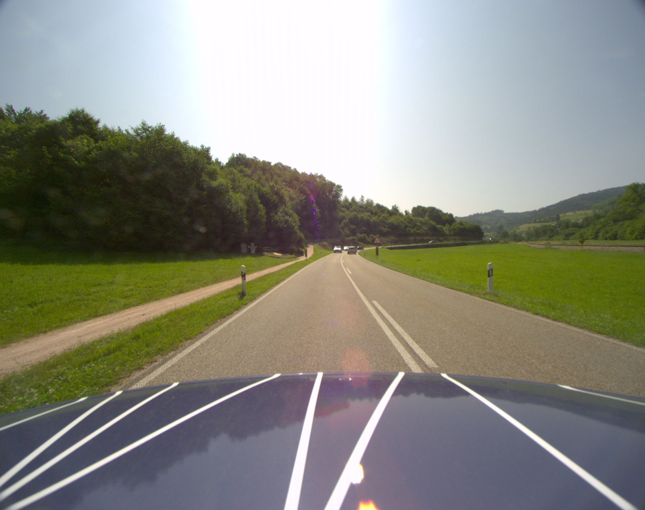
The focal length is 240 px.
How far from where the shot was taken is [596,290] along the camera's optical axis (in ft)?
32.9

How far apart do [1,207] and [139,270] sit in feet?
82.0

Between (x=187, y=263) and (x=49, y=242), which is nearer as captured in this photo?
(x=187, y=263)

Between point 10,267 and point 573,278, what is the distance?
1262 inches

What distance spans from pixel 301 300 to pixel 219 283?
21.2 feet

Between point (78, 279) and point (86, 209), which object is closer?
point (78, 279)

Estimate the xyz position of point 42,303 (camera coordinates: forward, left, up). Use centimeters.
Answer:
(705, 831, -143)

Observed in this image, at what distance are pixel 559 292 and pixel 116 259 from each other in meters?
30.2

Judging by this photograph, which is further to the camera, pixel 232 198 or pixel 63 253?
pixel 232 198

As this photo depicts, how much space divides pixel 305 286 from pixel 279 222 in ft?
120

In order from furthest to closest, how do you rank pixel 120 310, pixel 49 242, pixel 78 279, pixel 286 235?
1. pixel 286 235
2. pixel 49 242
3. pixel 78 279
4. pixel 120 310

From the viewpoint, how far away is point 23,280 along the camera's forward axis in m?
11.2

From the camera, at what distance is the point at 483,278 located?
582 inches

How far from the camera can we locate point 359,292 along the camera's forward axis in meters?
9.23

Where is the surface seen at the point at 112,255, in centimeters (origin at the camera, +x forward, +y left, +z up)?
(2224, 1970, -9)

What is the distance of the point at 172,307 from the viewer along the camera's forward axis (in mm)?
7618

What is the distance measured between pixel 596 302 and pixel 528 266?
13.4 metres

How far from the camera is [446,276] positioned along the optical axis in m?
15.4

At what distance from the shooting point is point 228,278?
46.9ft

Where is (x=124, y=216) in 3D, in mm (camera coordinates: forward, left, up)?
(24066, 20143, 3899)

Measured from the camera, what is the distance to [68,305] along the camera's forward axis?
24.1 feet

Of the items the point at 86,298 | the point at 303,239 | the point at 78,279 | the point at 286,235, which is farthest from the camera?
the point at 303,239

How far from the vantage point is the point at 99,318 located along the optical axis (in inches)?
253
